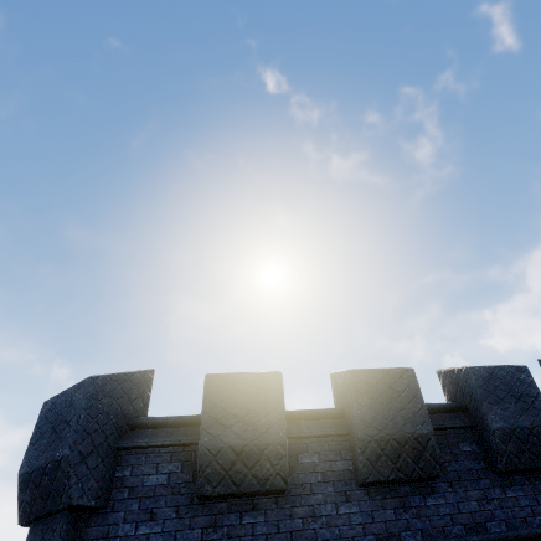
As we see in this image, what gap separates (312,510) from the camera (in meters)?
6.55

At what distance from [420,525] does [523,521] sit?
5.92ft

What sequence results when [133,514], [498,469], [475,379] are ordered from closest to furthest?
[133,514], [498,469], [475,379]

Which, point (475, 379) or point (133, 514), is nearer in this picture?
point (133, 514)

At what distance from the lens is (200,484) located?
6.39m

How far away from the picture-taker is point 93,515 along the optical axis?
6381 millimetres

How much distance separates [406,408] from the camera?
7108mm

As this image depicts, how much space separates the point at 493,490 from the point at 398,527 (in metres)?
1.87

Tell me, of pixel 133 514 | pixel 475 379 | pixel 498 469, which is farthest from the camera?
pixel 475 379

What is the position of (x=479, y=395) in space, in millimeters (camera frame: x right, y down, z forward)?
(4005, 2389, 7401)

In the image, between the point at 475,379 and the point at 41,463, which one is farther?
the point at 475,379

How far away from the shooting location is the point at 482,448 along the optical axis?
728 cm

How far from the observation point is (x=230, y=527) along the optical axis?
20.9 feet

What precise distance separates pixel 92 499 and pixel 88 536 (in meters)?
0.45

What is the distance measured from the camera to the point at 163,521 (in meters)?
6.37

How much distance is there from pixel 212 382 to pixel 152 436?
1249 millimetres

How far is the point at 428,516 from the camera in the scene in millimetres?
6569

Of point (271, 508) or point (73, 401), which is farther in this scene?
point (73, 401)

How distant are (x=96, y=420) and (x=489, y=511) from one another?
659 centimetres

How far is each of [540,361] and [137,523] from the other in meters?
8.65

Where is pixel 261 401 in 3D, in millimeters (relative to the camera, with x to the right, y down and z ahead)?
(-94, 2235, 7034)

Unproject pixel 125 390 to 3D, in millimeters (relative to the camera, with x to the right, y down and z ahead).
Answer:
(-2453, 2095, 7462)

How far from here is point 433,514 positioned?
6.59m
